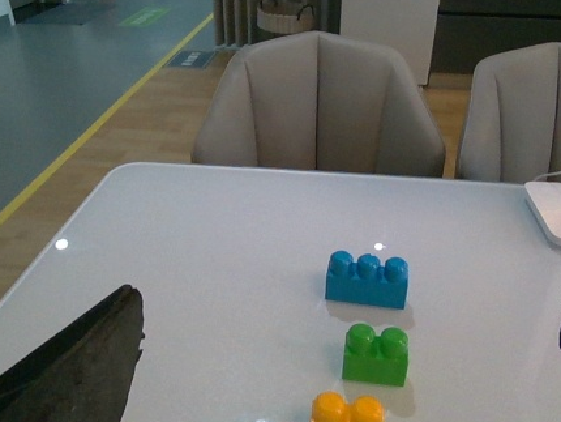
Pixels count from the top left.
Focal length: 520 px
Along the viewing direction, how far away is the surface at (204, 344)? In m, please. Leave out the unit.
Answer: 0.576
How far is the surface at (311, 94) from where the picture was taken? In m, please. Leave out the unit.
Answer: 1.005
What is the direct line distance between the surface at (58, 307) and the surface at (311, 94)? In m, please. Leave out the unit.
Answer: 0.600
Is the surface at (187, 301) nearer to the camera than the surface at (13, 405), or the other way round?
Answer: surface at (13, 405)
